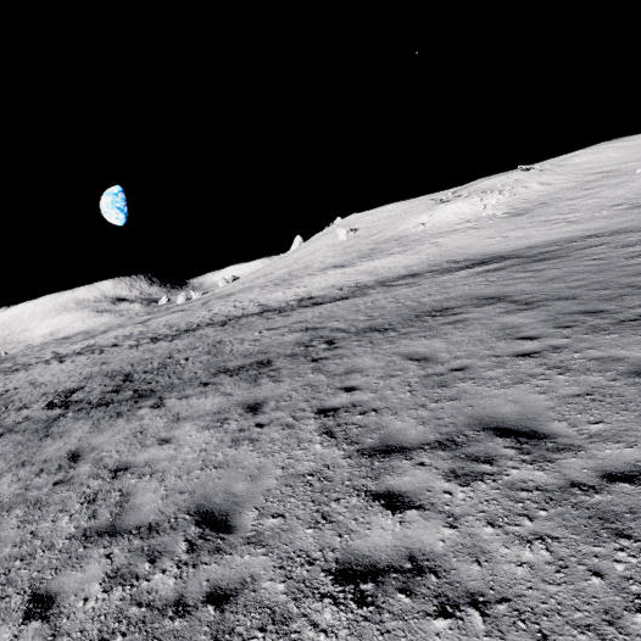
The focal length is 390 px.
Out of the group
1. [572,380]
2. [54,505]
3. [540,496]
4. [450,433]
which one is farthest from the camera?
[54,505]

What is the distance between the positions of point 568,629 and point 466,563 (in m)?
0.85

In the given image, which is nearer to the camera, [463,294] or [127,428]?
[127,428]

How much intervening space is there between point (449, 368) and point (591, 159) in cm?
6158

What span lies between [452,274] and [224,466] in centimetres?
1880

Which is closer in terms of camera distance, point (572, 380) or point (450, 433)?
point (450, 433)

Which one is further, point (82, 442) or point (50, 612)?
point (82, 442)

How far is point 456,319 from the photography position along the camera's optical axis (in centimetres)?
1180

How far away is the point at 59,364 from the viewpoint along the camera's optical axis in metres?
33.1

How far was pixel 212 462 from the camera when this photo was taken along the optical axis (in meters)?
6.68

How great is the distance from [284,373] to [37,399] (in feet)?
47.7

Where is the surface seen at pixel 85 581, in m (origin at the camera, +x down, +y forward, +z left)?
(3.04, 4.47, 2.71)

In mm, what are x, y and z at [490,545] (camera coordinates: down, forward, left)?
(2025, 3383, -1532)

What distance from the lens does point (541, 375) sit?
6466mm

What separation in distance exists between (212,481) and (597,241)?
21.7 meters

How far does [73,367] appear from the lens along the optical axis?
2806 centimetres

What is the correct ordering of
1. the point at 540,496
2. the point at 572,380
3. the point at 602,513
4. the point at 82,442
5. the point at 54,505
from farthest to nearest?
the point at 82,442 > the point at 54,505 > the point at 572,380 > the point at 540,496 > the point at 602,513

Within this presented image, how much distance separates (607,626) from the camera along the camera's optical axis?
248cm

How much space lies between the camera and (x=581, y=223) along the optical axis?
28.4 m

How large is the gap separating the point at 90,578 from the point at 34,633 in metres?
0.66

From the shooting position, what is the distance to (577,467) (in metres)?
4.05

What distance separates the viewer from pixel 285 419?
769 centimetres

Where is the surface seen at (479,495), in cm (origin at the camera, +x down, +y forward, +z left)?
(188, 405, -171)
